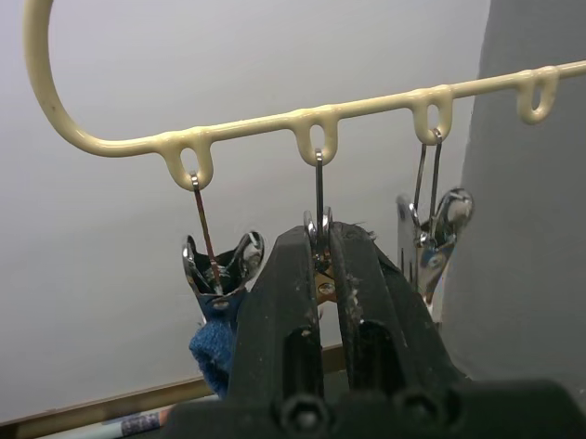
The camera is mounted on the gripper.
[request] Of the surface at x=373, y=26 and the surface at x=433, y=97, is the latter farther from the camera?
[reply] no
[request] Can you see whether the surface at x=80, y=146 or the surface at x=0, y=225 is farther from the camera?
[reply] the surface at x=0, y=225
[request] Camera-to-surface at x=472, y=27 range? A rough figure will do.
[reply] about 78 cm
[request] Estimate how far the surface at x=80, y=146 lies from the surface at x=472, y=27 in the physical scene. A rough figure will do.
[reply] about 90 cm
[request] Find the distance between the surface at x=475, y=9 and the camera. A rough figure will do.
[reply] about 76 cm
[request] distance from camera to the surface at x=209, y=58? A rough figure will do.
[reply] about 68 cm
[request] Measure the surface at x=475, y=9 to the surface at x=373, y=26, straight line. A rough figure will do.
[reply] about 24 cm
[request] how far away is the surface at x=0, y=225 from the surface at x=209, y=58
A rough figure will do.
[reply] about 50 cm
